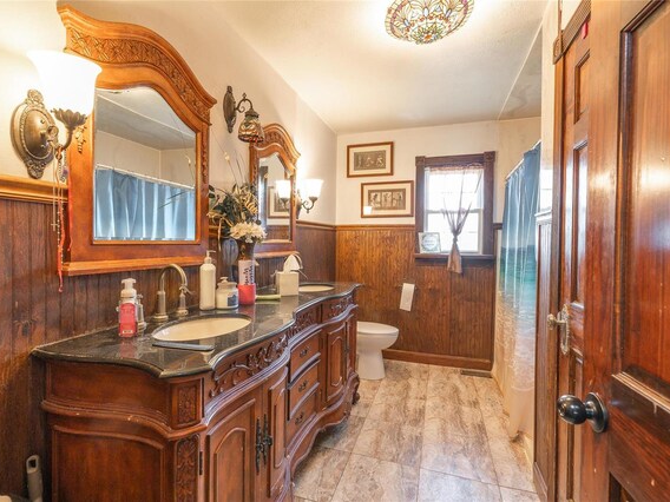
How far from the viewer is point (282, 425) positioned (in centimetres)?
143

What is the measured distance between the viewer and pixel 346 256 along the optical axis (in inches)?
143

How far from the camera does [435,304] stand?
3.34 m

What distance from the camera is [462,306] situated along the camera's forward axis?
10.7 feet

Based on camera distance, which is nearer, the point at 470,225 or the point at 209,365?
the point at 209,365

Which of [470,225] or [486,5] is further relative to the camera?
[470,225]

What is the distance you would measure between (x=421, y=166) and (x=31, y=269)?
314cm

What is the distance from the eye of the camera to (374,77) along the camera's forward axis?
2.38m

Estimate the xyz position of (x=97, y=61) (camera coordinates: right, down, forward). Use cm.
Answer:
(-84, -67, 116)

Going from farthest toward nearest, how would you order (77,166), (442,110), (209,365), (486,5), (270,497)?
(442,110) → (486,5) → (270,497) → (77,166) → (209,365)

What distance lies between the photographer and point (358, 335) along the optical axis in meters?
2.86

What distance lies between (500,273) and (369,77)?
196 cm

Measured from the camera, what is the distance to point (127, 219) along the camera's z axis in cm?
130

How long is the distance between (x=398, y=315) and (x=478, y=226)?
1.23m

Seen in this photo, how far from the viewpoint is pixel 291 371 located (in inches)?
62.5

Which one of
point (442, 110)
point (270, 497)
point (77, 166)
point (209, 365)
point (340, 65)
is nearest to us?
point (209, 365)

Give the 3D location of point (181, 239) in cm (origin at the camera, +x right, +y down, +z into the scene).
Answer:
(-73, -5, 154)

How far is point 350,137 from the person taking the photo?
3.60 meters

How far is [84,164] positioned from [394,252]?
280 centimetres

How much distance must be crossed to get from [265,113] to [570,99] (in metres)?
1.76

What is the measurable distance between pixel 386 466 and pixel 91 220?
6.15 feet

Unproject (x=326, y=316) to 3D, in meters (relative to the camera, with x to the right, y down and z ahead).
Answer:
(-0.05, 0.40, 1.98)

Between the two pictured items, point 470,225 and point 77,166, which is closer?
point 77,166
